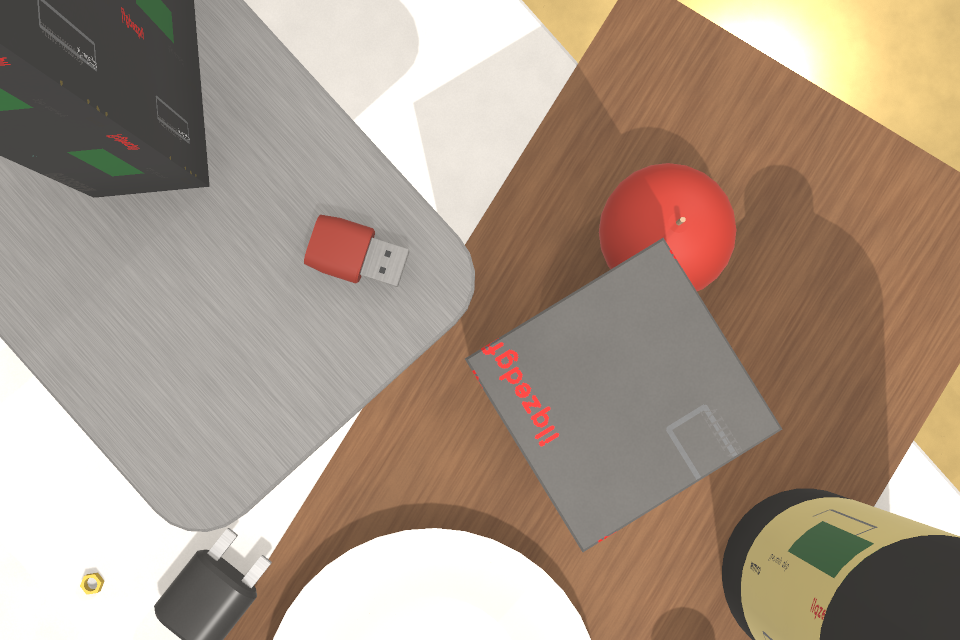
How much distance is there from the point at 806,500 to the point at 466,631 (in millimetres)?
182

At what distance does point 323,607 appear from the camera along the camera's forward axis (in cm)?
52.6

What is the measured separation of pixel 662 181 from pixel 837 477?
18.3cm

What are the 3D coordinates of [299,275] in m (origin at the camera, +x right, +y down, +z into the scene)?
(-0.056, -0.014, 0.327)

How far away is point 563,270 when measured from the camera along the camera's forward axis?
549 mm

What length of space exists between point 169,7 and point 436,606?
0.34m

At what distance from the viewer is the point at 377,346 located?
326 millimetres

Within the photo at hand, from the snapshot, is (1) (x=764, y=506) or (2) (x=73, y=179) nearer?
(2) (x=73, y=179)

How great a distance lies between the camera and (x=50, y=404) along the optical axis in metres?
0.55

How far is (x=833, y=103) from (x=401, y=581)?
0.34 metres

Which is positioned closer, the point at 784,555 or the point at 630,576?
the point at 784,555

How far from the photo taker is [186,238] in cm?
32.8

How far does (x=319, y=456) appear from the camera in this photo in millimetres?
545

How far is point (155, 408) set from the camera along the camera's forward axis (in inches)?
12.81

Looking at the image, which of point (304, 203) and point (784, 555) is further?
point (784, 555)

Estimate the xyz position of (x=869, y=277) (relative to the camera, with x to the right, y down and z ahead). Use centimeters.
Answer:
(20.3, -2.2, 54.9)

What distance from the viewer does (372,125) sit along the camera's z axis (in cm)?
55.3
